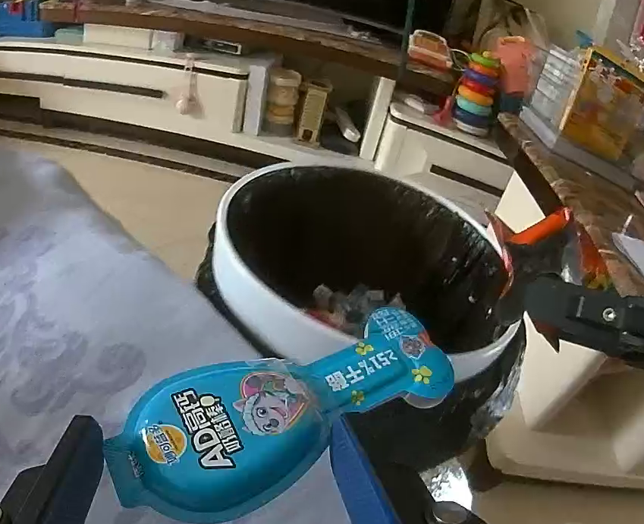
What's the straight distance from pixel (171, 317) over to pixel (617, 338)? Use meters. 0.186 m
How far are the blue spoon-shaped plastic snack pack @ (250, 421) and pixel (327, 25) from each other? Use meters. 1.347 m
distance camera pixel (376, 475)
Use meters. 0.086 m
